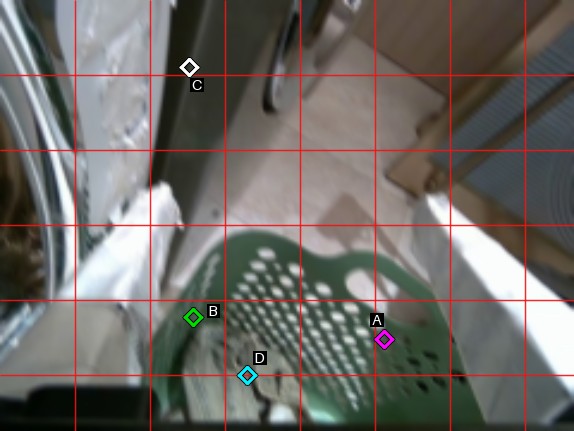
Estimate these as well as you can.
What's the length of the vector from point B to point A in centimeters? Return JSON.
{"value_cm": 26.4}
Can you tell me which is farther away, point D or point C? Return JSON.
{"value": "point D"}
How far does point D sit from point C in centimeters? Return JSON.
{"value_cm": 42.9}
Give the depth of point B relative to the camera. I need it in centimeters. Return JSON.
{"value_cm": 55.5}
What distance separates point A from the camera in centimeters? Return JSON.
{"value_cm": 49.9}
